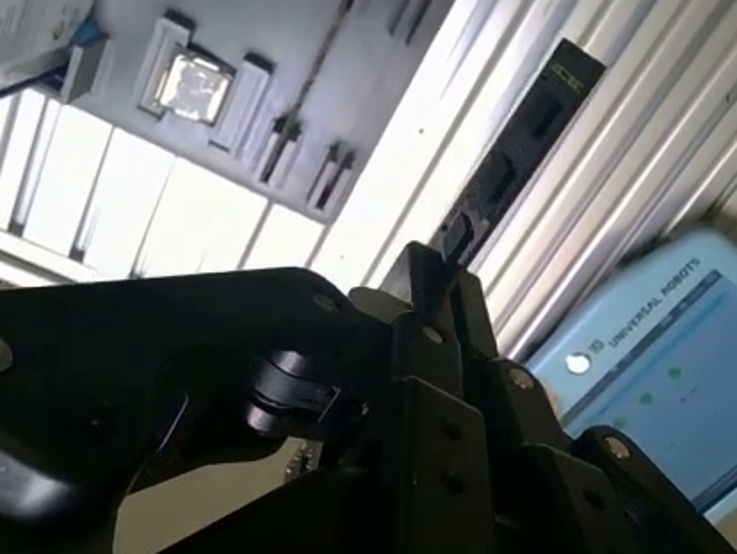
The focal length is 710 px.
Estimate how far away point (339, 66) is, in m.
0.397
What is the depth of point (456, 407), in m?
0.097
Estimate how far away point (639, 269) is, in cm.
44.2
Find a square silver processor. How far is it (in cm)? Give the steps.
Position in the image: (194, 82)
Opposite edges: (164, 75), (225, 99)
Apparent size = √((225 - 164)² + (99 - 75)²) = 66 px
Real size ≈ 3.5 cm
Distance = focal length · real size / apparent size = 710 · 3.5 / 66 = 37.7 cm
